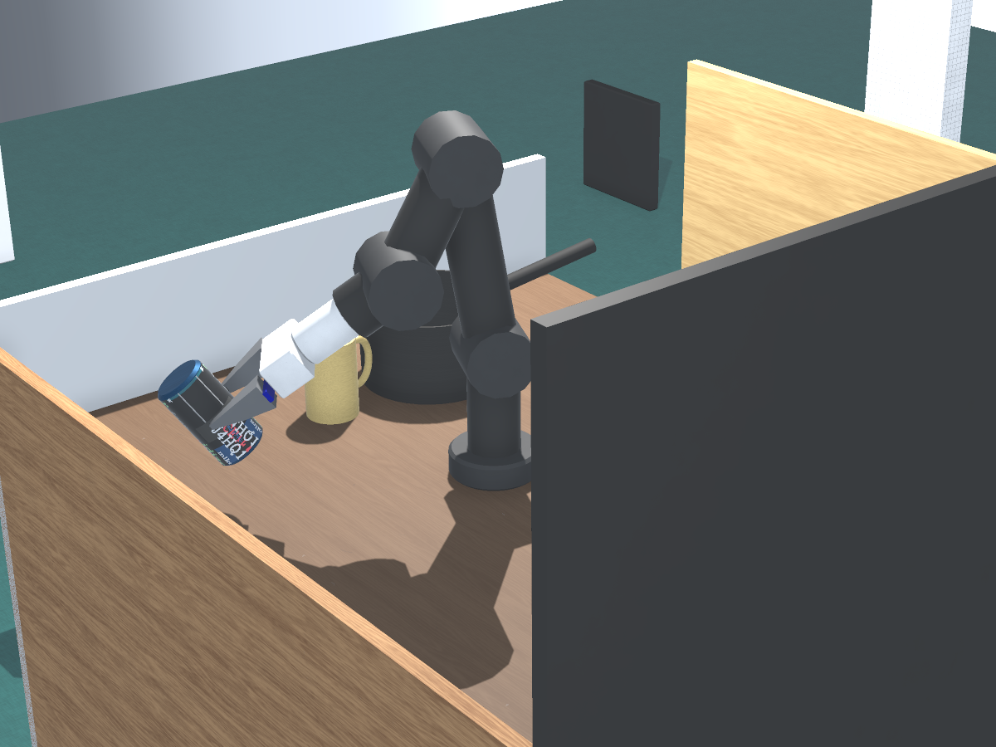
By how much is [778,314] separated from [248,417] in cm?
81.2

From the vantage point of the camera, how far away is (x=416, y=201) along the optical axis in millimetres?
2244

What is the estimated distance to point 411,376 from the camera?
2.62 metres

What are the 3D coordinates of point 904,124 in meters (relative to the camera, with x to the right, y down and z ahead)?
(0.902, -0.554, 4.346)

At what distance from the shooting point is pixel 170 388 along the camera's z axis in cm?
229.2

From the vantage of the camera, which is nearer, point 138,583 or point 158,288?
point 138,583

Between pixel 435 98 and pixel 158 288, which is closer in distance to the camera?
pixel 158 288

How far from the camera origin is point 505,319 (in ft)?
7.70

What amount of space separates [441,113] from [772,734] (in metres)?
0.84

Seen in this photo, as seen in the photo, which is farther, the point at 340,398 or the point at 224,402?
the point at 340,398

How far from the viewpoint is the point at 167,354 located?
2672mm

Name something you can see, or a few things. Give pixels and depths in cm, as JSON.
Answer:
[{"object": "mug", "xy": [337, 385], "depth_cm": 256.1}]

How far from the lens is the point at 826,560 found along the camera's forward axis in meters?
1.83

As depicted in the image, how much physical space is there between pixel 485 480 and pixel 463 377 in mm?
257

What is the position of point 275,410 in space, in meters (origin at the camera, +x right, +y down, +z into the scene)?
(-0.299, 0.049, 2.623)

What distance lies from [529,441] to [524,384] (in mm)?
115

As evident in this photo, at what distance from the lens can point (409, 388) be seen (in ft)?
8.62

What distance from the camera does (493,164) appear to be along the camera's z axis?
2238mm
